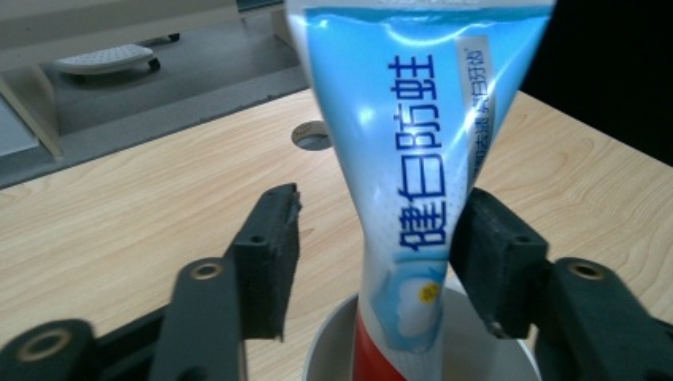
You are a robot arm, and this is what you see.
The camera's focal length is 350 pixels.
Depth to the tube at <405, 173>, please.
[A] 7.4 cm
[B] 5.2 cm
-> [A] 7.4 cm
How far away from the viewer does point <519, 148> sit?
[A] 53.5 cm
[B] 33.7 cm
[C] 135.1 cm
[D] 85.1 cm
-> [B] 33.7 cm
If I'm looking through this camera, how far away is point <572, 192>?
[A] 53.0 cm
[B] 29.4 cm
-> [B] 29.4 cm
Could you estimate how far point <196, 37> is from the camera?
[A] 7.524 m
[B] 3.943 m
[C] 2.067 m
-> [C] 2.067 m
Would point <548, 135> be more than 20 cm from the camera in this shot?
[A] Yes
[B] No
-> [A] Yes
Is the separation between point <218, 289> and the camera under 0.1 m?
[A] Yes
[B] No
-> [A] Yes
